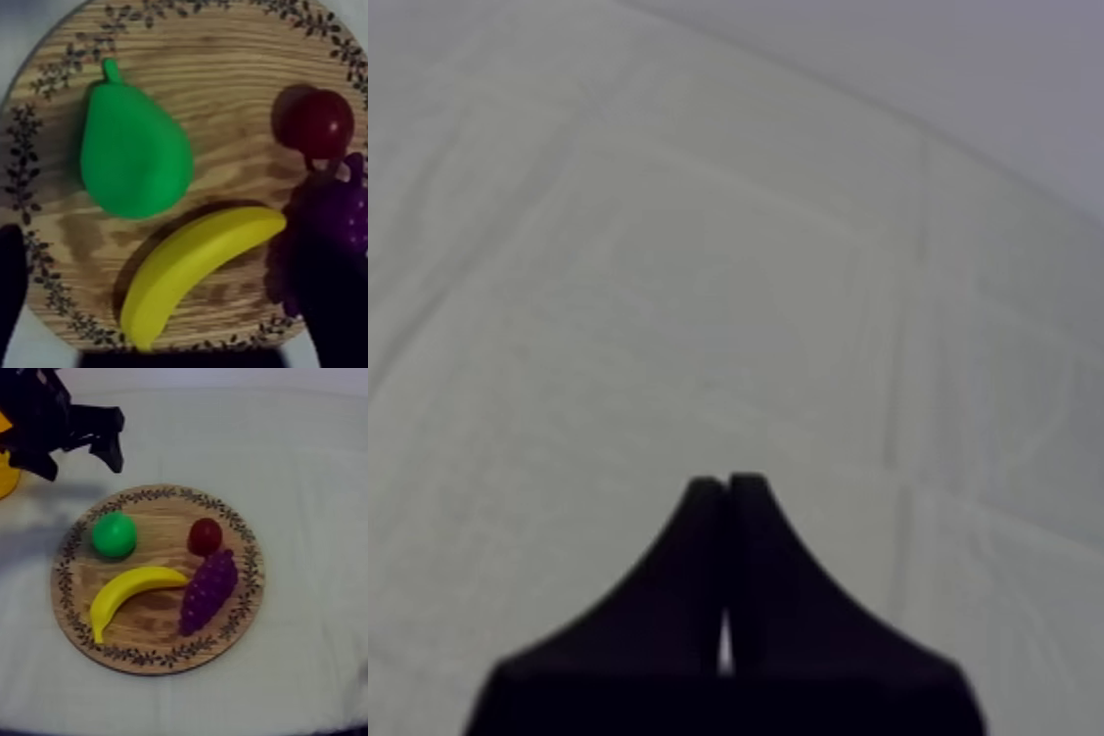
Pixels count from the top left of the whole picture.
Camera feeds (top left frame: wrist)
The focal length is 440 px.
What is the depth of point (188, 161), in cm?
27.0
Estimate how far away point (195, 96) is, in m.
0.312
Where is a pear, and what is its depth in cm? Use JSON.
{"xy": [130, 152], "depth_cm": 26.3}
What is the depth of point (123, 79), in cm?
29.7
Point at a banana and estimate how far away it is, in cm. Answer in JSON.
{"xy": [199, 272], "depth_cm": 30.4}
